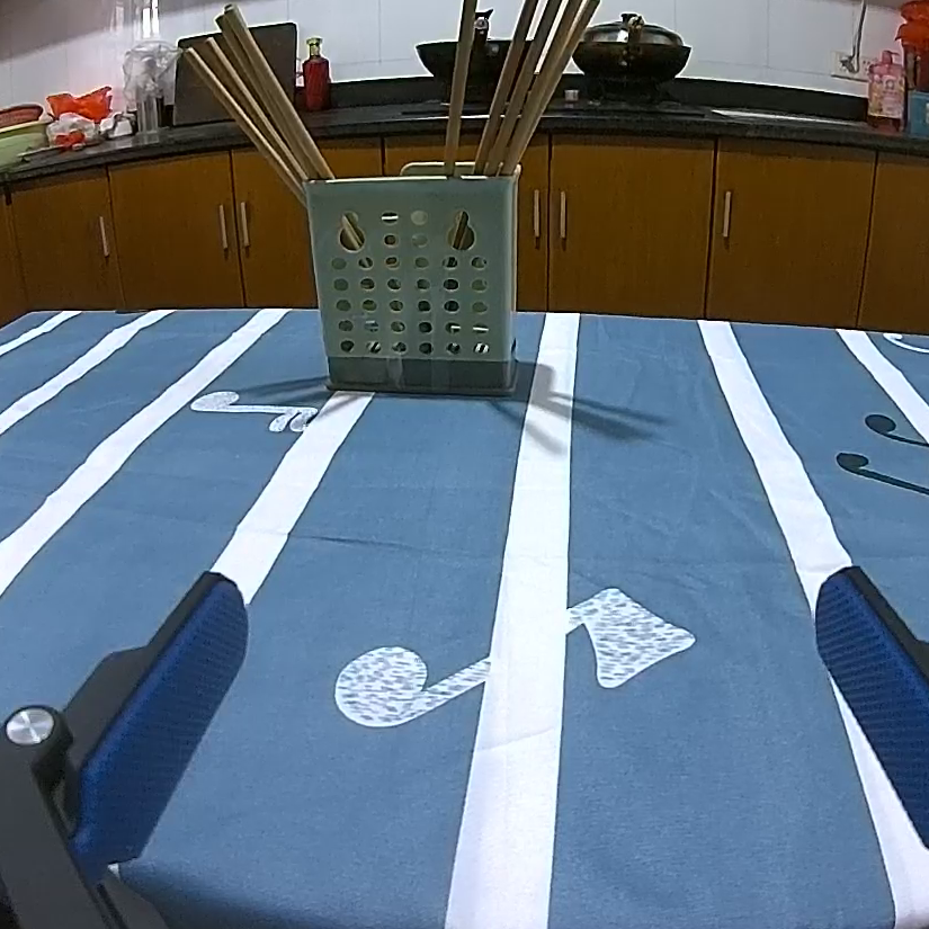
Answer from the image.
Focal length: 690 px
What depth would a depth sensor at the camera report for the grey-green perforated utensil holder? [centimeters] around 41.6 cm
Before I do anything, I need to know how wide the grey-green perforated utensil holder is. [centimeters] around 13.0 cm
Please report the distance between the lens and the wooden chopstick located at [494, 123]. [centimeters] around 37.2 cm
